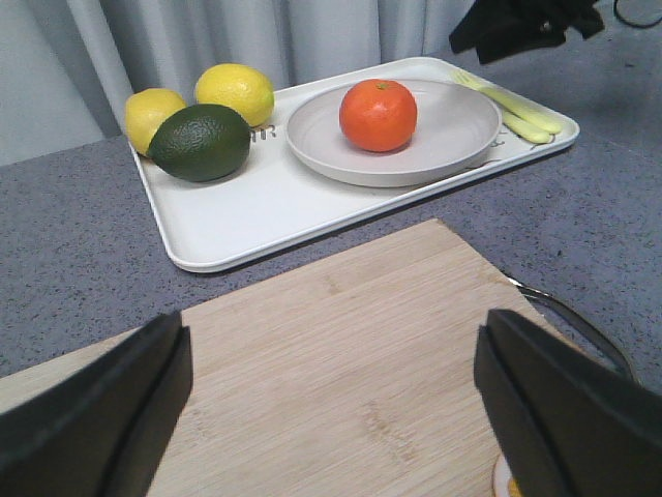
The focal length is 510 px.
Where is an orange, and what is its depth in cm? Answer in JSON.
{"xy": [378, 108], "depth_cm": 43.5}
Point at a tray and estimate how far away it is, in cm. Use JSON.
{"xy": [219, 225], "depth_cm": 40.4}
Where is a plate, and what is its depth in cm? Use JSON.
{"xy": [458, 124], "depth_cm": 50.9}
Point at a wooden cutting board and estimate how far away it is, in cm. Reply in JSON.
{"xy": [334, 388], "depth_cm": 25.9}
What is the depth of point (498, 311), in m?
0.11
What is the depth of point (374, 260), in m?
0.34
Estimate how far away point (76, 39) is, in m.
0.52
